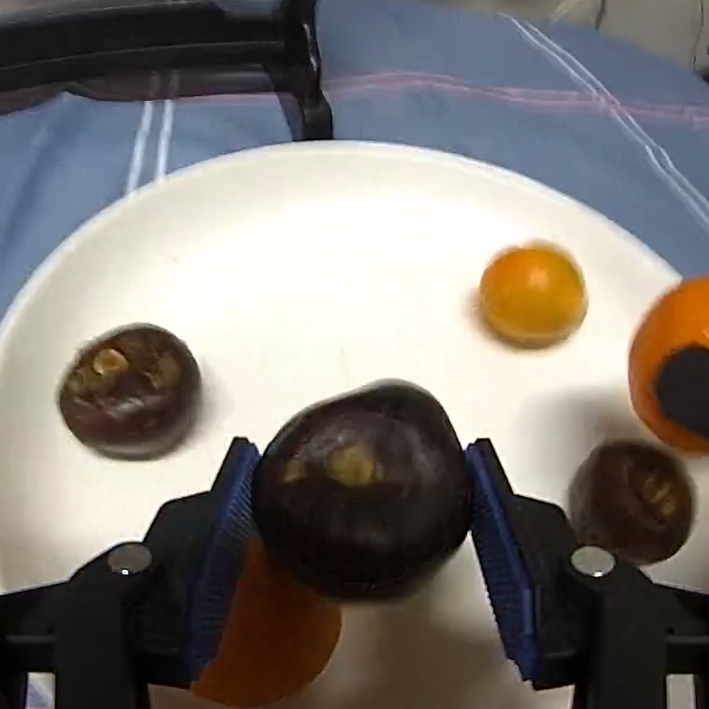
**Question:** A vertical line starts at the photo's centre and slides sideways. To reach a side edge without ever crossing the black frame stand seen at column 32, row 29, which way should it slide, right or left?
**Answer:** Right.

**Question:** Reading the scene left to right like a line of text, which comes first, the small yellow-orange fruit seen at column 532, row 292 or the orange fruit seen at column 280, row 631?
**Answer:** The orange fruit.

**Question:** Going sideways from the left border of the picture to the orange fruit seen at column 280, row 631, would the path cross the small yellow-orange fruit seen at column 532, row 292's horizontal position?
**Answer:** No.

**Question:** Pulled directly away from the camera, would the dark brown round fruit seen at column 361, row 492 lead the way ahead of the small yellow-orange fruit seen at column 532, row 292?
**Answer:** No.

